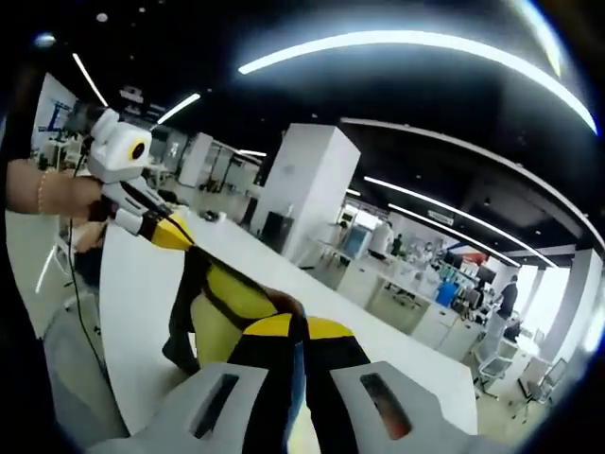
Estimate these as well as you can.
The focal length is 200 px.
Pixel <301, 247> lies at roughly 328 cm from the camera.
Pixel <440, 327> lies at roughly 162 cm from the camera.
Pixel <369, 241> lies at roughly 247 cm from the camera.
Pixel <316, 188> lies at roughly 307 cm from the camera.
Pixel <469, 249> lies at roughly 449 cm from the camera.
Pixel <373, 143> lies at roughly 334 cm from the camera.
